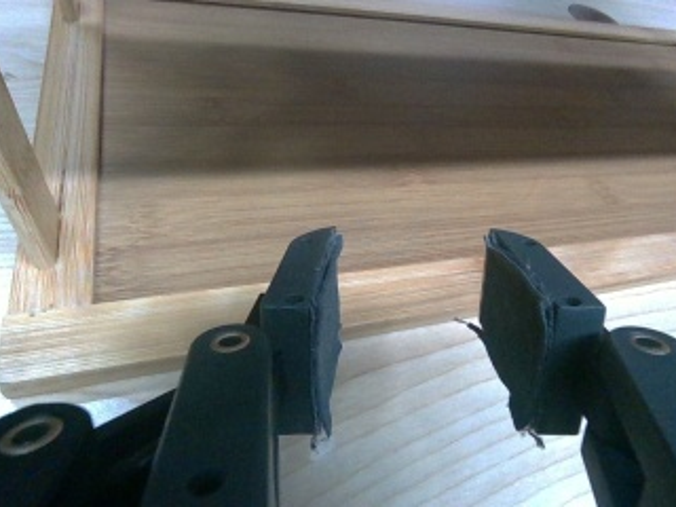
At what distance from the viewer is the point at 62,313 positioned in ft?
0.418

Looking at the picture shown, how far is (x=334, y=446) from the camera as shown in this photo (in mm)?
127

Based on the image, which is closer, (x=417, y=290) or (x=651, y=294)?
(x=417, y=290)

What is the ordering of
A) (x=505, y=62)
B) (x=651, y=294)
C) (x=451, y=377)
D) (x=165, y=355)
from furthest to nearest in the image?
(x=505, y=62) → (x=651, y=294) → (x=451, y=377) → (x=165, y=355)

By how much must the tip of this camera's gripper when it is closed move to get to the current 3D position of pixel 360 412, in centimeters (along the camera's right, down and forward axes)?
(-1.1, 4.0, 2.3)

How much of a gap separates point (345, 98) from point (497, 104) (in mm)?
89

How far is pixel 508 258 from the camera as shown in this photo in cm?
8.9

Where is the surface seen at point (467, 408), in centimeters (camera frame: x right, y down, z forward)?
(4.1, 4.9, 14.1)

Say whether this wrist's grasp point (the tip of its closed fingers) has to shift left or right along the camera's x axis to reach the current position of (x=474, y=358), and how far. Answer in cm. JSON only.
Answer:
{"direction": "right", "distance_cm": 2.8}

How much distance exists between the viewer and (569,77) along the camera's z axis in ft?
0.943

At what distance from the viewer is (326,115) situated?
0.700ft

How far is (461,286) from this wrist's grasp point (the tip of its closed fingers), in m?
0.054

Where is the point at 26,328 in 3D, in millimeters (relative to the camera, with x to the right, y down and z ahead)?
(-81, 19, 123)

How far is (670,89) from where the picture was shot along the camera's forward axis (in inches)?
12.05

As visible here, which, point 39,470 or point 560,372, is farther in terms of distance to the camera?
point 560,372

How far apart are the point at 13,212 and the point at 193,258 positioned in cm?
4.9

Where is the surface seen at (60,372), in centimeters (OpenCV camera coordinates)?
(-6.9, 3.0, 11.8)

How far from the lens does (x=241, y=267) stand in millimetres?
154

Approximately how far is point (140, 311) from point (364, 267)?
7.3cm

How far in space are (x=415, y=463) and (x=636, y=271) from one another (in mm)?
125

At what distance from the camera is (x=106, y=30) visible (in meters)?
0.219

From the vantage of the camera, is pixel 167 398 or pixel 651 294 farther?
pixel 651 294

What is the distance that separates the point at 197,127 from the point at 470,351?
13.8 cm

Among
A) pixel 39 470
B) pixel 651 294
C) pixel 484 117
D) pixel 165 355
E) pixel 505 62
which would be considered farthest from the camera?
pixel 505 62

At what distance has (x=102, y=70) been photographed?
20.1cm

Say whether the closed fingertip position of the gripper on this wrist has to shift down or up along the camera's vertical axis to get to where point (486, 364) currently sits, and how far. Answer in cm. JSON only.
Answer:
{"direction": "down", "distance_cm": 3.1}

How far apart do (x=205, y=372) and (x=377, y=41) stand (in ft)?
0.813
